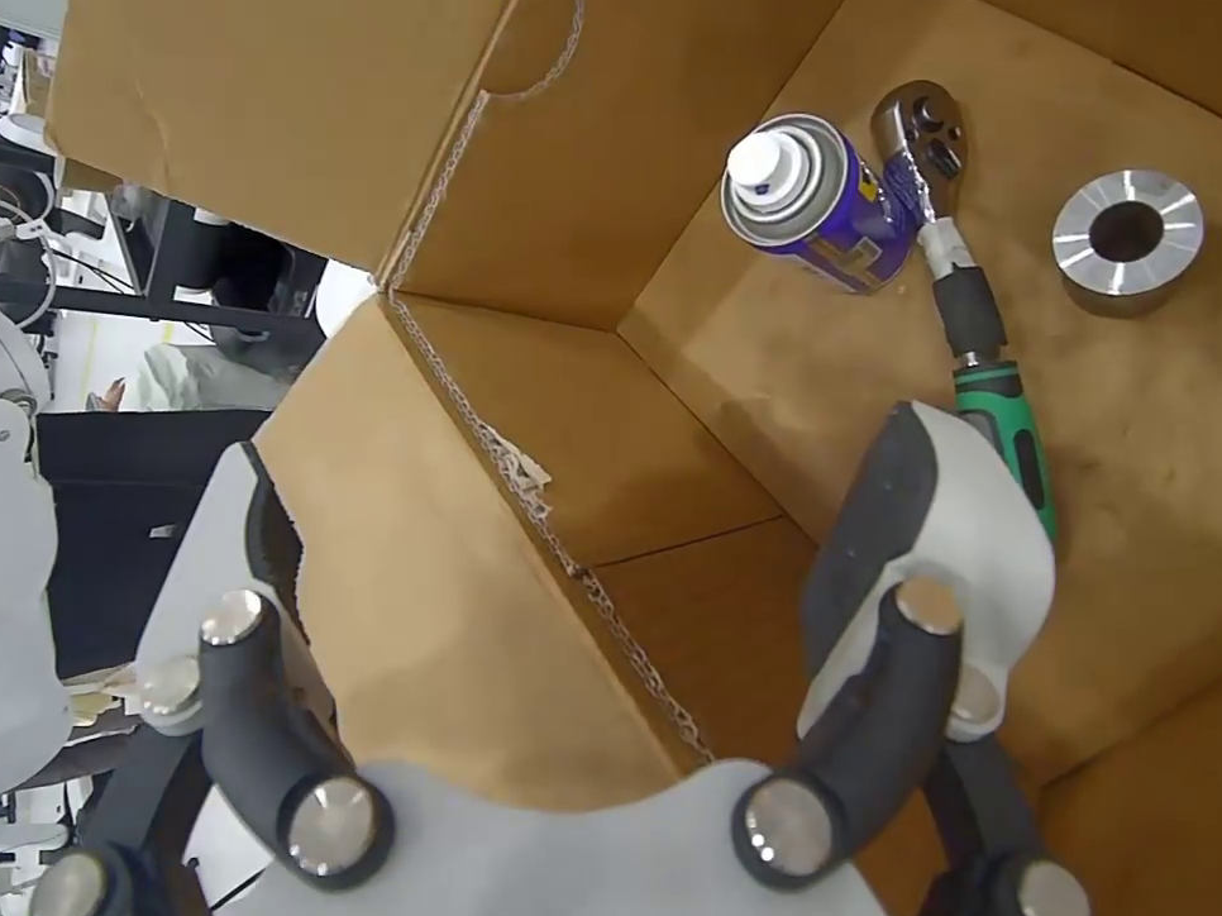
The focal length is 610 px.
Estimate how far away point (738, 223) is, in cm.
21.1
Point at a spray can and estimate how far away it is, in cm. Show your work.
Position in the image: (797, 189)
Edges: (795, 255), (848, 141)
Apparent span = √((848 − 795)² + (255 − 141)²) = 126 px
Actual span ≈ 4.0 cm
Distance from the camera = focal length × actual span / apparent span = 610 × 4.0 / 126 = 19.4 cm
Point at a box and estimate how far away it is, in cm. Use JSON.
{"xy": [454, 22], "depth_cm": 20.6}
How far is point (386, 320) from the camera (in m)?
0.24
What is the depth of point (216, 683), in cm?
7.0
